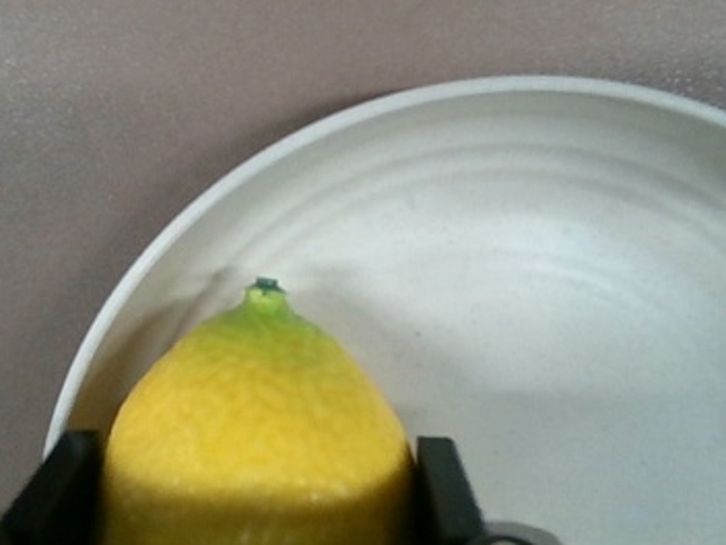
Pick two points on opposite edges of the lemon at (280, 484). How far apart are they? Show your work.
Actual size ~ 5.4 cm
Edge pixels: (104, 484), (411, 484)
Apparent size = 411 - 104 = 307 px
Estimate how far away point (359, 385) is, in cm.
15.0
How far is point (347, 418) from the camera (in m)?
0.140
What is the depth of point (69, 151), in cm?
18.3
